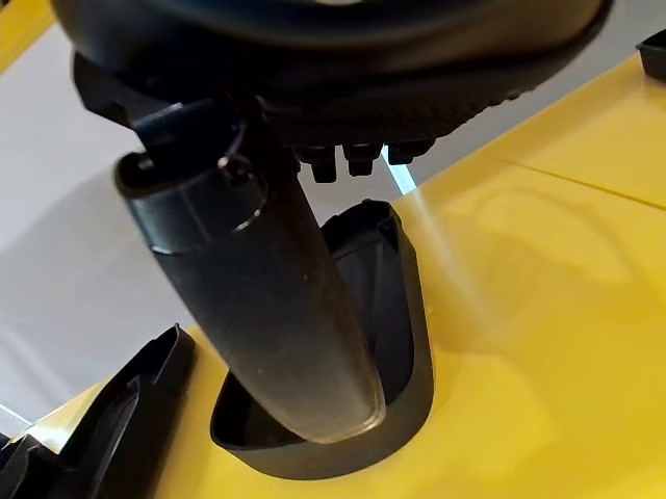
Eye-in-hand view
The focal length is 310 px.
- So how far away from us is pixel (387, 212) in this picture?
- approximately 31.8 centimetres
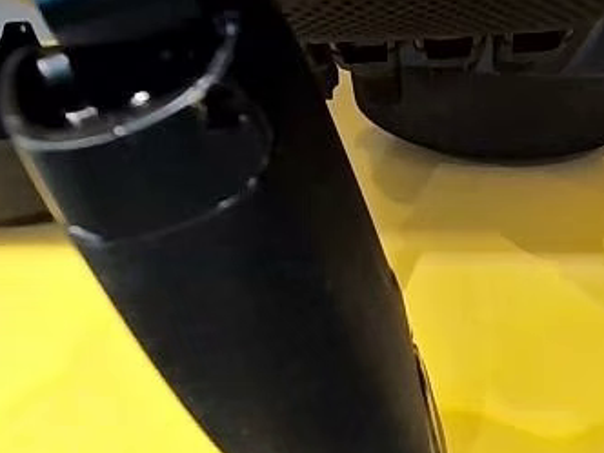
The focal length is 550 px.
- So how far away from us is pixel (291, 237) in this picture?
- approximately 6.8 centimetres
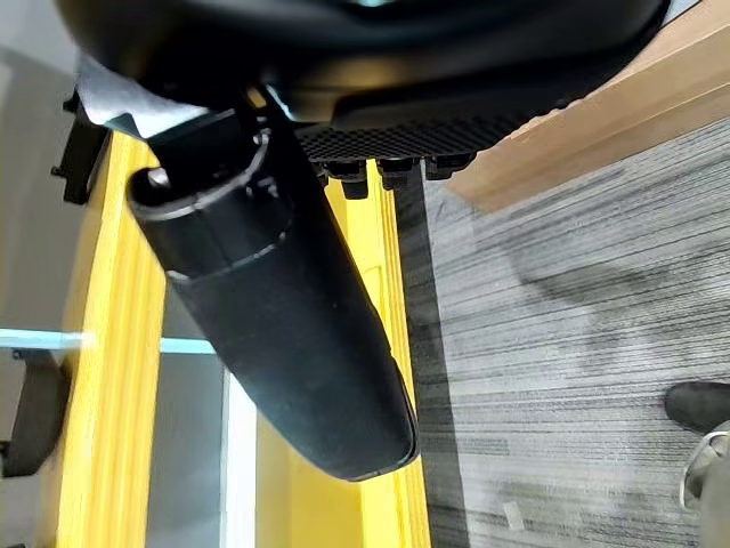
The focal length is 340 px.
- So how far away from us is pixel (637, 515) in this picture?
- approximately 47.0 centimetres
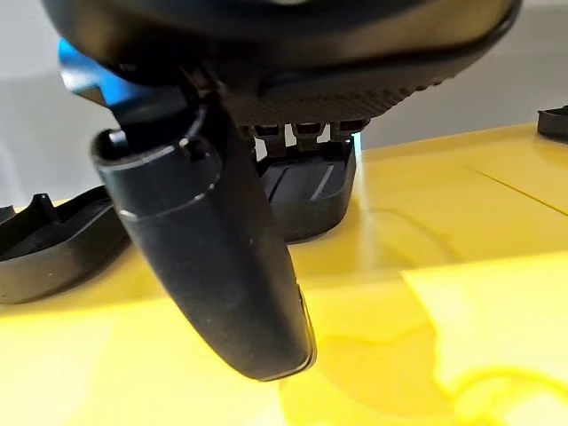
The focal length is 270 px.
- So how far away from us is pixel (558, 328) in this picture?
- approximately 12.9 centimetres
